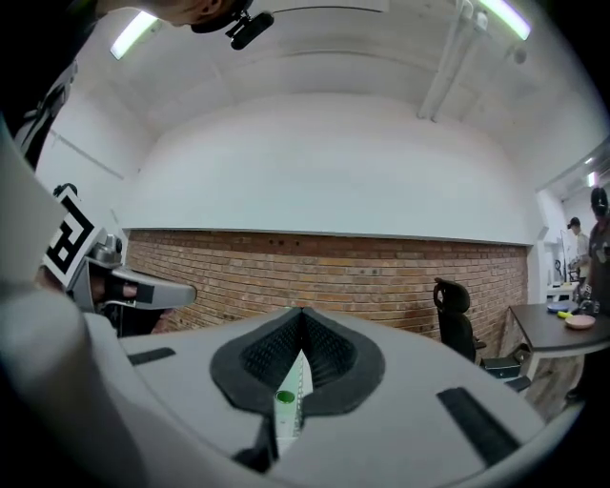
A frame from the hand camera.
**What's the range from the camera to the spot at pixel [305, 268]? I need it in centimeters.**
94.1 cm

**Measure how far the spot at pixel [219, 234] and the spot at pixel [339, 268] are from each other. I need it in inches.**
37.6 in

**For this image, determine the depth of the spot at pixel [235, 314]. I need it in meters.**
0.911 m

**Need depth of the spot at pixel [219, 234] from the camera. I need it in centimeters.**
106.6 cm

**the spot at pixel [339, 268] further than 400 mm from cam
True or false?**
true

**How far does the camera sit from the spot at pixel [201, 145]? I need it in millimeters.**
1163 mm

